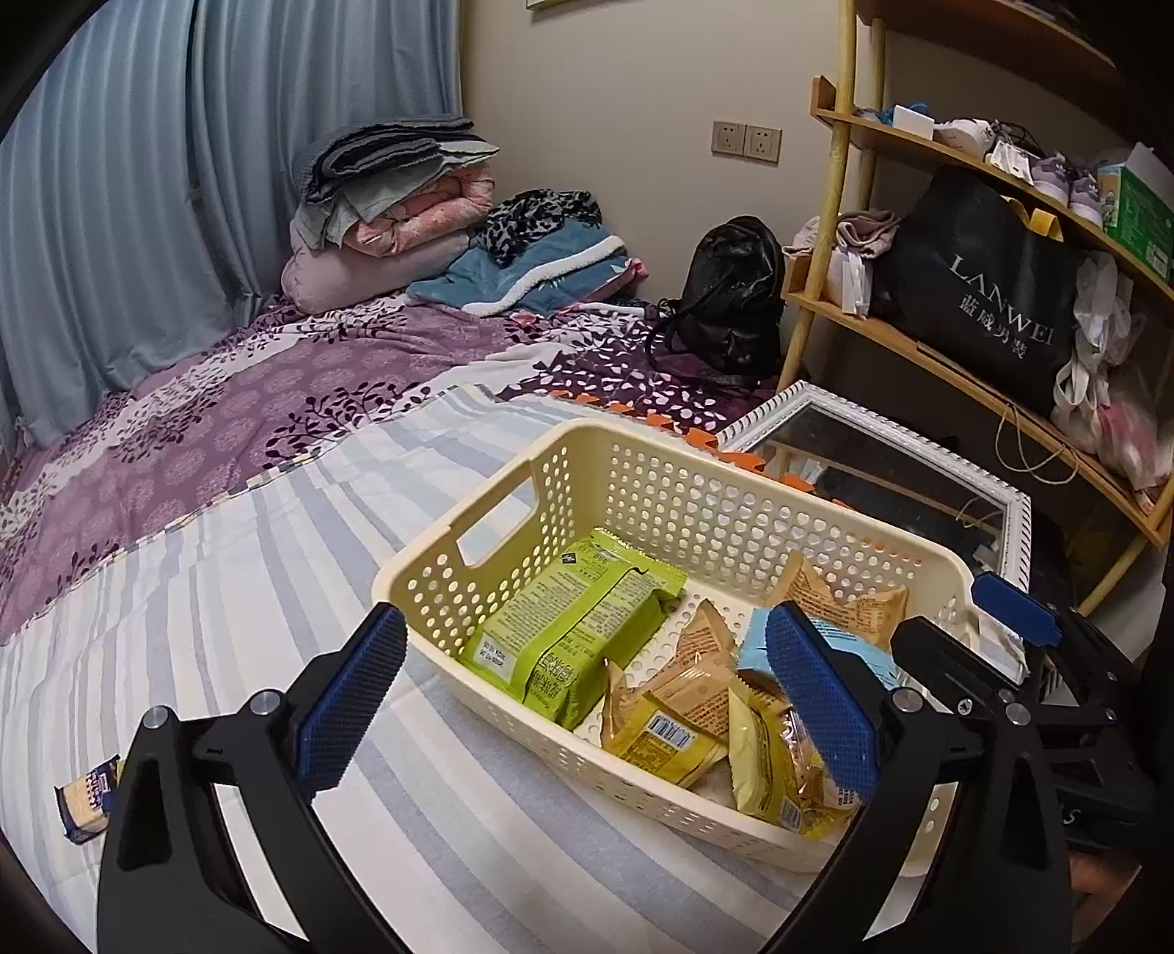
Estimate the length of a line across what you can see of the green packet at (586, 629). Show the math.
Real size ≈ 7.9 cm
Opposite edges: (529, 582), (628, 663)
Size in pixels = √((628 − 529)² + (663 − 582)²) = 128 px
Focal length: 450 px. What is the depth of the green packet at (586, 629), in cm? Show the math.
Distance from the camera = focal length × real size ÷ size in pixels = 450 × 7.9 ÷ 128 = 27.8 cm
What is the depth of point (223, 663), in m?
0.250
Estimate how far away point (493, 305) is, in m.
1.016
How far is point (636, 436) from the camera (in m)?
0.292
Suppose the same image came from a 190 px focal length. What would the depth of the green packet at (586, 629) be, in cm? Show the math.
Distance from the camera = focal length × real size ÷ size in pixels = 190 × 7.9 ÷ 128 = 11.7 cm
